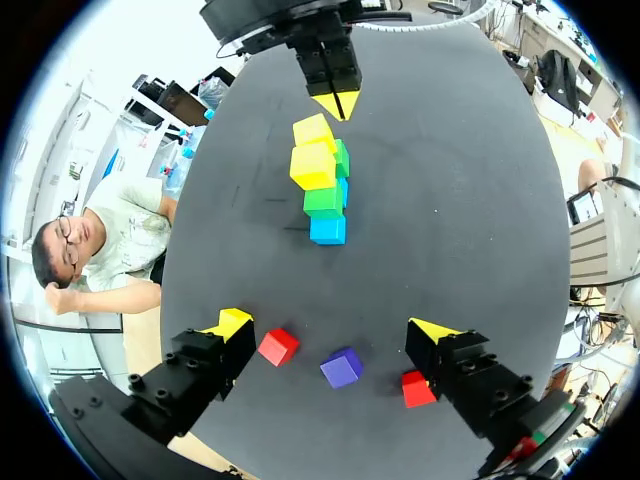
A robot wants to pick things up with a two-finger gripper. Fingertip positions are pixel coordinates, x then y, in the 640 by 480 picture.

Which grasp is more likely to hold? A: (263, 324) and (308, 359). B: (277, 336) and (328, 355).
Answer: A

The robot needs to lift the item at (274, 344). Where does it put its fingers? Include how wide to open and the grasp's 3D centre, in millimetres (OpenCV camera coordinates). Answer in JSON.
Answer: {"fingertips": [[265, 332], [300, 359]], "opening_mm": 54, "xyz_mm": [-55, 118, 222]}

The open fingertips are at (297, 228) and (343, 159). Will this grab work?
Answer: No

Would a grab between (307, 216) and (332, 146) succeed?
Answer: No

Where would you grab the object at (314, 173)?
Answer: [[288, 182], [357, 165]]

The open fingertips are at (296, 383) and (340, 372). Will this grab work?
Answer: No

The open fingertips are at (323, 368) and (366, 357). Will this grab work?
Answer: Yes

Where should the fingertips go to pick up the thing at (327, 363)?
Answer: [[315, 377], [372, 343]]

